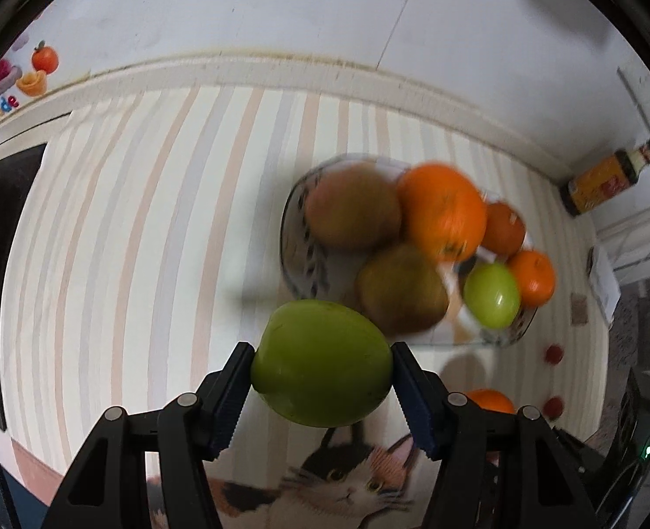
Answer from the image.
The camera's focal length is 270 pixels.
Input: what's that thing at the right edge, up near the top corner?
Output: It's a bottle with a dark cap or base and a yellow-orange label.
Input: Is pixel <414, 351> nearer to the point the photo was taken from than the green fruit located at <320, 363>?
Output: No.
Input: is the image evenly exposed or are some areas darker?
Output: It's uneven, with the middle of the table bright and the corners noticeably darker.
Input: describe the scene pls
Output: A black two-jaw gripper holds a green apple-like fruit over a striped tabletop, with a plate of mixed fruit behind it, a bottle to the right and a cat picture below.
